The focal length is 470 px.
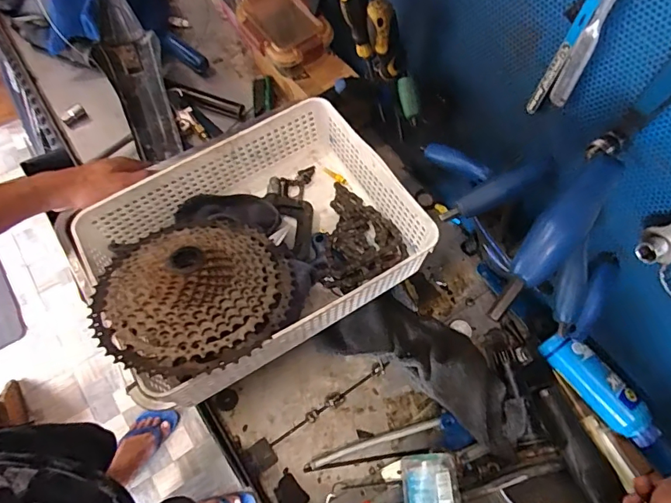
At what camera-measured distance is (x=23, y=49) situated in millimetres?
782

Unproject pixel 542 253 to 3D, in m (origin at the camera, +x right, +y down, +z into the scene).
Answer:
(0.146, 0.001, 0.329)

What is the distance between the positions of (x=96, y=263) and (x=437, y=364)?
41.2cm

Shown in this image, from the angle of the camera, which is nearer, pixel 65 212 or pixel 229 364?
pixel 229 364

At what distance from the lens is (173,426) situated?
1312mm

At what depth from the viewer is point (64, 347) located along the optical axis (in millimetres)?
1393

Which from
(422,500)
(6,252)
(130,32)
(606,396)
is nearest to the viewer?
(422,500)

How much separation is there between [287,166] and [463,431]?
395mm

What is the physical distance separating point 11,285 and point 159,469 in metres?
0.731

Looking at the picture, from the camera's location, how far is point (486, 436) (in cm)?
53.4

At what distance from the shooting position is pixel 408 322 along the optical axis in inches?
23.79

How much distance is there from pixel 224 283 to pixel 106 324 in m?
0.115

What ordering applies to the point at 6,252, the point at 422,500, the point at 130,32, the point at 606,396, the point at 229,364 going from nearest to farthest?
1. the point at 229,364
2. the point at 422,500
3. the point at 606,396
4. the point at 130,32
5. the point at 6,252

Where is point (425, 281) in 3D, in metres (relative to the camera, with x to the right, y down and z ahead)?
(0.126, 0.042, 0.655)

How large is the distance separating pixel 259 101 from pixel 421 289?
40.0 cm

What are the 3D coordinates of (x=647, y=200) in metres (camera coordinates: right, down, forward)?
(0.279, -0.045, 0.418)

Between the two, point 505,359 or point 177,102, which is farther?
point 177,102

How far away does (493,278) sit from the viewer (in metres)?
0.648

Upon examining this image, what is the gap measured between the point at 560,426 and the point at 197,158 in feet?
1.723

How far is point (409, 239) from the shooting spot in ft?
1.806

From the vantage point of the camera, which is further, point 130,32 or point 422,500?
point 130,32

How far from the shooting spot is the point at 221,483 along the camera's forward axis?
1.272 meters

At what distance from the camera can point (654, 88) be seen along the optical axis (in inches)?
14.30
